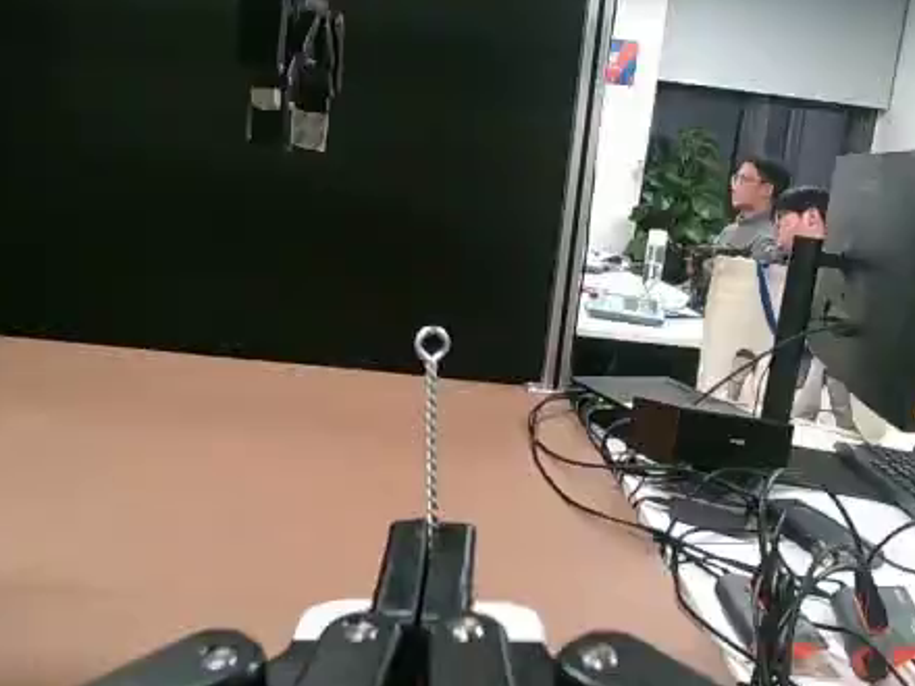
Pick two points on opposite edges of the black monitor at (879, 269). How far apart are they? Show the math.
Actual size ≈ 31.5 cm
Endpoints: (855, 395), (902, 152)
Size in the image = √((902 − 855)² + (395 − 152)²) = 248 px
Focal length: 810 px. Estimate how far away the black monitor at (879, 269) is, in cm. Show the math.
Depth = focal length × actual size / size in the image = 810 × 31.5 / 248 = 102.9 cm
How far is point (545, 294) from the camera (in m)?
1.36
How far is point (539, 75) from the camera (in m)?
1.30
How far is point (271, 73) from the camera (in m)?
0.52
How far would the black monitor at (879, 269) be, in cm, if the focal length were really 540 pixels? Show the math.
Depth = focal length × actual size / size in the image = 540 × 31.5 / 248 = 68.6 cm
